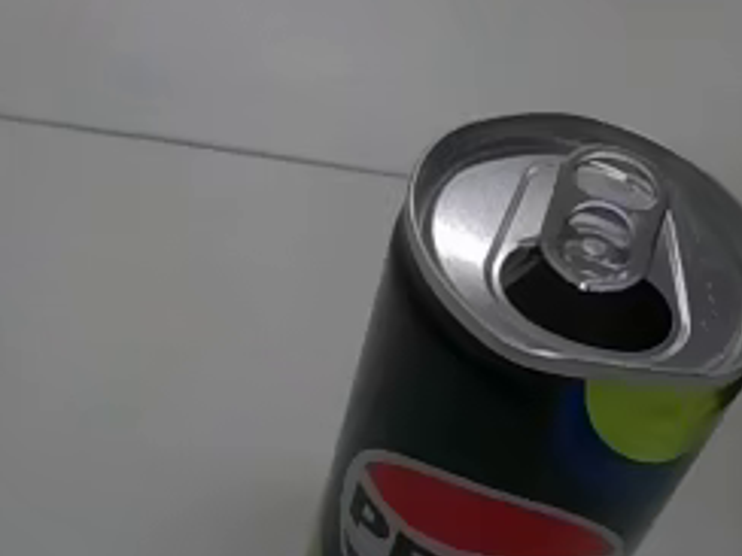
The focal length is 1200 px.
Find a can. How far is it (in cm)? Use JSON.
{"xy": [539, 350], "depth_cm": 14.7}
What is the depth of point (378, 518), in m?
0.181
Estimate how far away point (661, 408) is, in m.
0.152
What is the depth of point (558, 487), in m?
0.161
